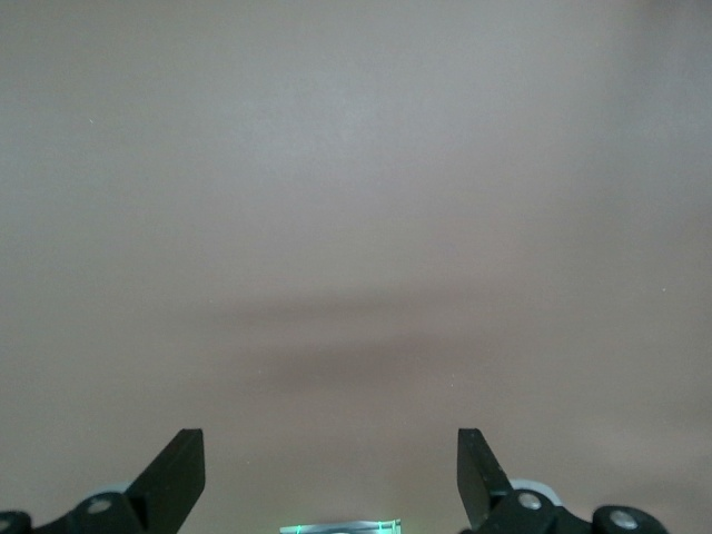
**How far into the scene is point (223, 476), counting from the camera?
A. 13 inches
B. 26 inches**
B.

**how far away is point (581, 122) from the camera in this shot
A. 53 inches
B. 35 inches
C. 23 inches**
C.

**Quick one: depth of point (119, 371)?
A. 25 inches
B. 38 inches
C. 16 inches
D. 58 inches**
A.

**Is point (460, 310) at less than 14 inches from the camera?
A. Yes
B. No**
B.

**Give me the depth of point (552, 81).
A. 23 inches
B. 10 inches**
A.

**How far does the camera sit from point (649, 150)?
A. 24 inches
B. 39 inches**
A.

